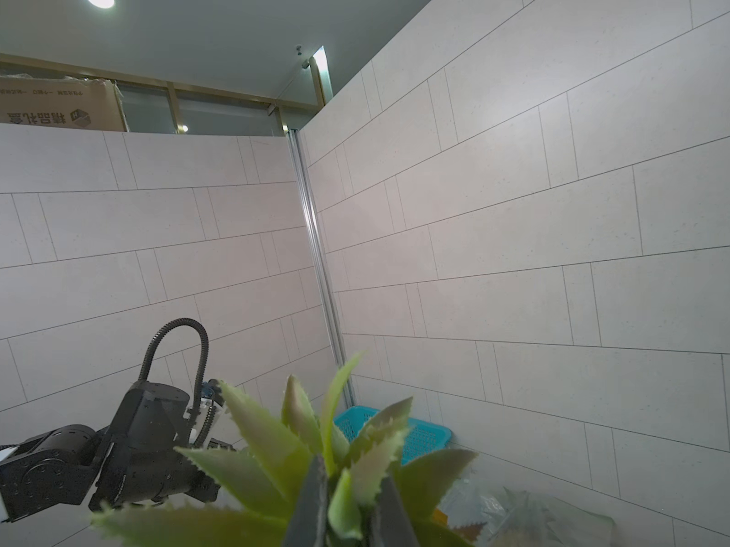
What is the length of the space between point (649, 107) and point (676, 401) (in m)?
0.380

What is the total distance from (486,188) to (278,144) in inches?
25.10

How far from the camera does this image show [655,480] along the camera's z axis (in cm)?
48.9

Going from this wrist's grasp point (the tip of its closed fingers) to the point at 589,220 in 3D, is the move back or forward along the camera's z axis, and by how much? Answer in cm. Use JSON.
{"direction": "forward", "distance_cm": 40.3}

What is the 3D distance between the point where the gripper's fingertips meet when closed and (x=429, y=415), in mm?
751

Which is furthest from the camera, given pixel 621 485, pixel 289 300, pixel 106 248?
pixel 289 300

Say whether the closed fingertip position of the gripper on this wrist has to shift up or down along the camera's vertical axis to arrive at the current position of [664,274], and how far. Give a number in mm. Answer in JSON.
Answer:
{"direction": "up", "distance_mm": 53}

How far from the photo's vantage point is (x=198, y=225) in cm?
76.9

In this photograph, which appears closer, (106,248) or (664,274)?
(664,274)

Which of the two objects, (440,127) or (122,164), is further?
(122,164)

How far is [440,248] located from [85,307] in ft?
2.499

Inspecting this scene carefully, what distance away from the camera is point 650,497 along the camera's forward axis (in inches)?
19.47

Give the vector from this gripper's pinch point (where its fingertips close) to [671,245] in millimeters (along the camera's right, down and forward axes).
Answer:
(414, -89, 350)

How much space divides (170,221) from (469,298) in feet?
2.353

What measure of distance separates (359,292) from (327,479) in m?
0.798

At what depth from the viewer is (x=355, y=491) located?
0.074 meters

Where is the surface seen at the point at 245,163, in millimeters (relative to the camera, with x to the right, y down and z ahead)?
(-343, -289, 867)

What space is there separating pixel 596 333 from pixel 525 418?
20.6 centimetres

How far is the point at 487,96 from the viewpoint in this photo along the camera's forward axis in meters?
0.566

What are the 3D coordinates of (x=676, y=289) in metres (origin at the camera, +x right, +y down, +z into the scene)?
(0.420, 0.022, 0.445)

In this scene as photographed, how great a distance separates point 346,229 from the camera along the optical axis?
875 millimetres

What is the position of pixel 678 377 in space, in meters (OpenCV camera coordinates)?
(0.440, 0.137, 0.457)

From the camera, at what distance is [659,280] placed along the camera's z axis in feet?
1.489

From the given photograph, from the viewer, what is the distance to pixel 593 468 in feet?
1.780

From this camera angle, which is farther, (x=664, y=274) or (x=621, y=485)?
(x=621, y=485)

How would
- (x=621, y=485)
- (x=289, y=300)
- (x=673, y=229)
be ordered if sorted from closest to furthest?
(x=673, y=229)
(x=621, y=485)
(x=289, y=300)

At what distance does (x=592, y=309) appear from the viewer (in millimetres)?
511
